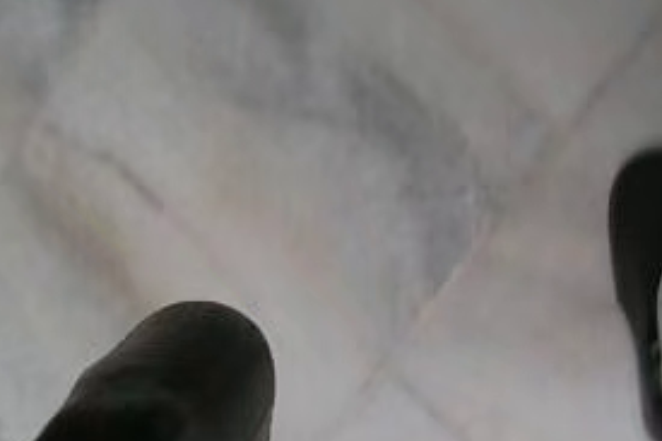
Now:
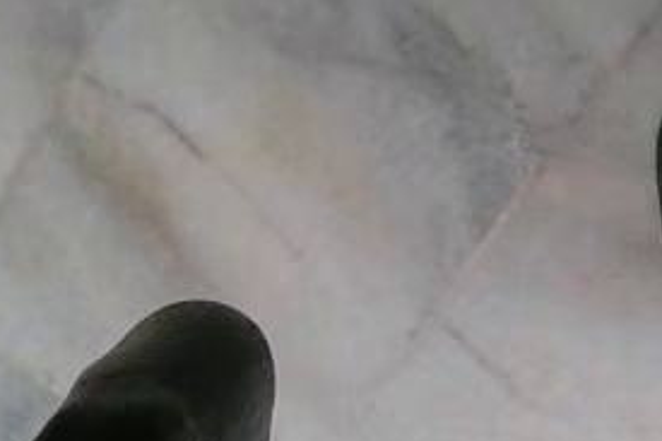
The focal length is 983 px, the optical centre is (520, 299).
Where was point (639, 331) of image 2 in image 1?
[590, 387]
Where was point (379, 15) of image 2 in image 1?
[337, 72]
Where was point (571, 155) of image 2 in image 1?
[525, 212]
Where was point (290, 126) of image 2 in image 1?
[247, 178]
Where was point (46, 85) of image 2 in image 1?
[5, 133]
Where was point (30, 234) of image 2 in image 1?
out of view
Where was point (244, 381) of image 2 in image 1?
on the gripper
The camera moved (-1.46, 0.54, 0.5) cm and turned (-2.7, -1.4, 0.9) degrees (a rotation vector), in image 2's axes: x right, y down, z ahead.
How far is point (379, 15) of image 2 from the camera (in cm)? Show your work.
Match in image 1: (337, 72)
Lens distortion: small
Corrected for the turn = (337, 72) rotated by (2.7, 1.4, -0.9) degrees = (356, 26)
Parallax in x = 356 - 379 = -23 px
Pixels from centre = 356 - 520 = -164 px
Depth = (focal length × move right - pixels from centre × move ahead) / parallax = (983 × (-1.46) - (-164) × 0.5) / (-23) = (-1435.18 - (-82)) / (-23) = -1353.18 / (-23) = 58.8 cm
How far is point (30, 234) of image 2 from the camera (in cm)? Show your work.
Match in image 1: out of view, so can't triangulate
Estimated depth ≈ 62.8 cm
